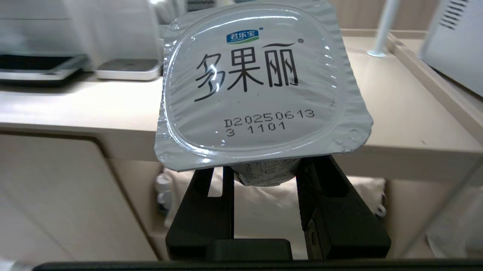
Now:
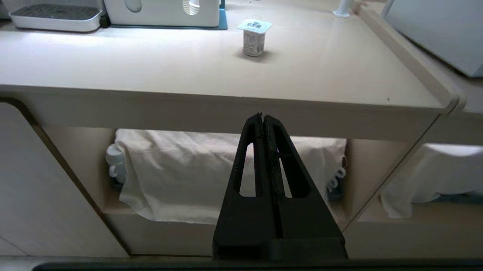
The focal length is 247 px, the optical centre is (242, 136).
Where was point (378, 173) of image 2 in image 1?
[420, 214]
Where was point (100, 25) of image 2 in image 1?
[160, 74]
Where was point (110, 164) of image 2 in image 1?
[158, 191]
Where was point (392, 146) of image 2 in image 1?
[434, 186]
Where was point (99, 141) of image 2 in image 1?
[151, 170]
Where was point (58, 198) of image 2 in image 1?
[114, 220]
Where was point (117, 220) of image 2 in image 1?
[161, 244]
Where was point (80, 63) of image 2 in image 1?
[144, 108]
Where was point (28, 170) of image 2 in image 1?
[95, 195]
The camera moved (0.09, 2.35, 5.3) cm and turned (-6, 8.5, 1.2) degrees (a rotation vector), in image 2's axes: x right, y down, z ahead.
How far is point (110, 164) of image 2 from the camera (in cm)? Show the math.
In image 1: (158, 191)
Lens distortion: small
With the camera's turn undone = (158, 191) rotated by (6, -8.5, -1.2) degrees = (118, 169)
Shift in x = 118 - 110 = 8 px, too small to triangulate
Depth by eye ≈ 75.2 cm
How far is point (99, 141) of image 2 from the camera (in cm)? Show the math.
In image 1: (151, 170)
Lens distortion: small
With the camera's turn undone = (151, 170) rotated by (6, -8.5, -1.2) degrees = (108, 148)
Shift in x = 108 - 99 = 9 px, too small to triangulate
Depth by eye ≈ 74.2 cm
